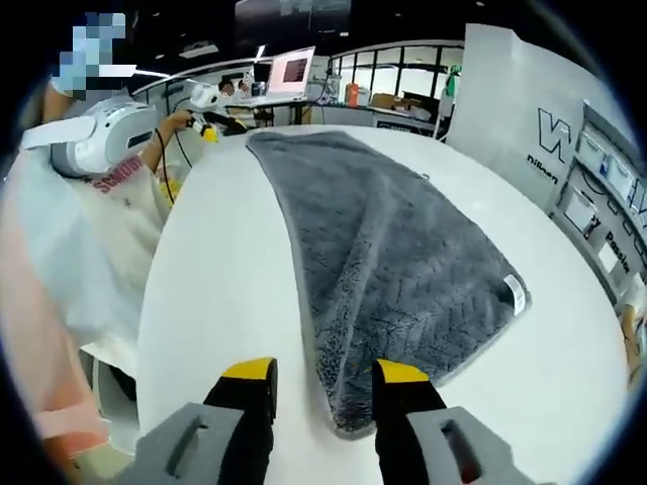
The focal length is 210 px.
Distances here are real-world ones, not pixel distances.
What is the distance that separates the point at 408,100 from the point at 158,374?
3.48 meters

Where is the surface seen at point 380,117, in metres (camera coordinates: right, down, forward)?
(0.624, -1.571, 1.920)

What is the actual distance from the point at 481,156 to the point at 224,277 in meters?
2.89

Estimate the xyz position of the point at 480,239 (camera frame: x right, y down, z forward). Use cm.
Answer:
(23.4, -2.9, 25.5)

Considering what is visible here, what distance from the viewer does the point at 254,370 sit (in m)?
0.09

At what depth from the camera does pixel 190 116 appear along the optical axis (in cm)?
38.9

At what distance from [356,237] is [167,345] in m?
0.22

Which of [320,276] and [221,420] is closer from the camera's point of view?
[221,420]

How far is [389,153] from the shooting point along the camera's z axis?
55.1cm

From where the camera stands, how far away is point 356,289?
18.4 cm

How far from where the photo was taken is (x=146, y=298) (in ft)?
0.54

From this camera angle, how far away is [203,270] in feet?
0.66

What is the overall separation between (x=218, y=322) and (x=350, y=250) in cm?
14.6

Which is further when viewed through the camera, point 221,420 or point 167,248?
point 167,248

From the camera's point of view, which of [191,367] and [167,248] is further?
[167,248]

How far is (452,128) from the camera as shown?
203.6 centimetres

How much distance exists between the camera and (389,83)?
3299mm

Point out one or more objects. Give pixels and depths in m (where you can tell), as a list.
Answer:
- laptop screen (291,71)
- white label (516,293)
- table (222,303): 0.175 m
